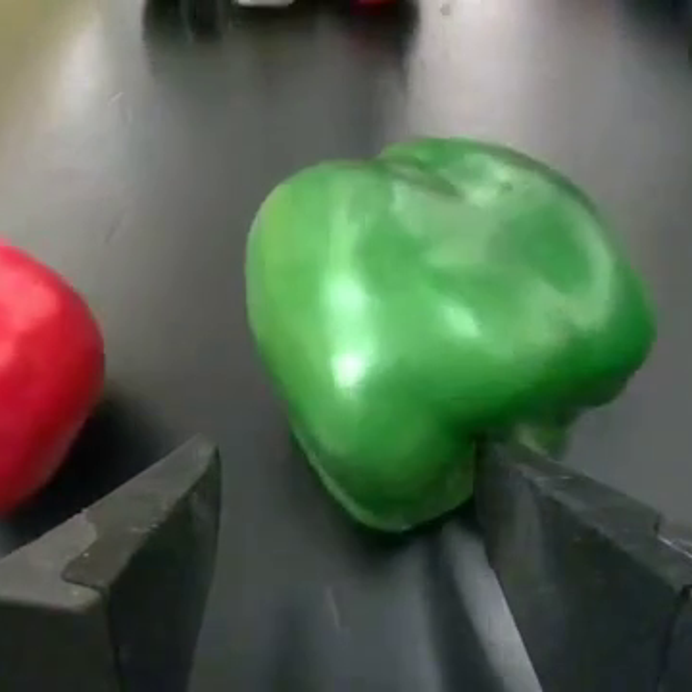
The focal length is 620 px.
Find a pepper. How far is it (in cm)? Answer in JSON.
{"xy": [448, 310], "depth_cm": 10.1}
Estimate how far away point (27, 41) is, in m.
0.292
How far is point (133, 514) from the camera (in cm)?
7.5
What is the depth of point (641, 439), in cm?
15.4
